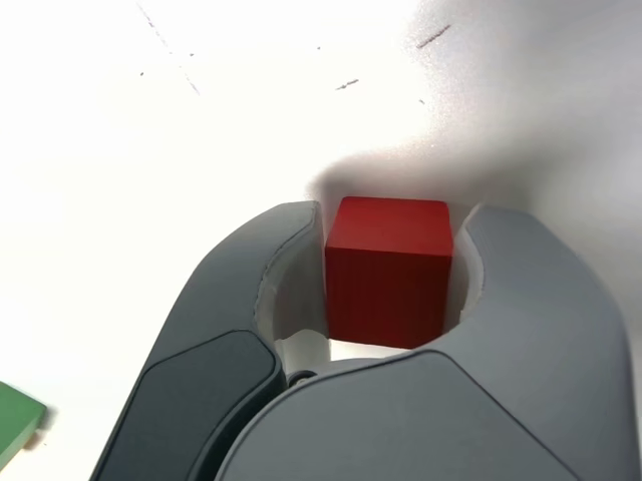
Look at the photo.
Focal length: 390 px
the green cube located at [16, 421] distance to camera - 276 millimetres.
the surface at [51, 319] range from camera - 235 millimetres.
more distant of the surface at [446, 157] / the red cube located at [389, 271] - The surface at [446, 157].
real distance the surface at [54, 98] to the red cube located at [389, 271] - 150 millimetres.
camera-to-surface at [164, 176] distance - 165 millimetres.
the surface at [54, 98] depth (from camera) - 157 millimetres.
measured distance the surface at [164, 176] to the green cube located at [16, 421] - 242 millimetres.
